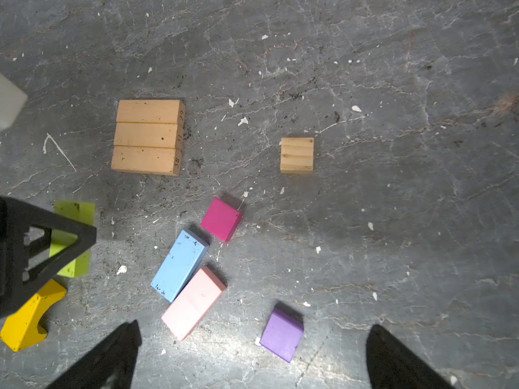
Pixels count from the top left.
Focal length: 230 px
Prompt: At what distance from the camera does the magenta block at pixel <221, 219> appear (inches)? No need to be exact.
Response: 9 in

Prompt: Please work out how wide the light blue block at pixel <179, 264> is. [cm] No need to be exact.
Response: 3 cm

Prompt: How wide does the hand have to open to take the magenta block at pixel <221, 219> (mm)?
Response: 32 mm

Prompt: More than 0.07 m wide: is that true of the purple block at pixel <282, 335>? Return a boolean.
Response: False

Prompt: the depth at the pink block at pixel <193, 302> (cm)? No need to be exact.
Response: 22 cm

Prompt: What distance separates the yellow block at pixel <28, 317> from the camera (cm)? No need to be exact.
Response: 23 cm

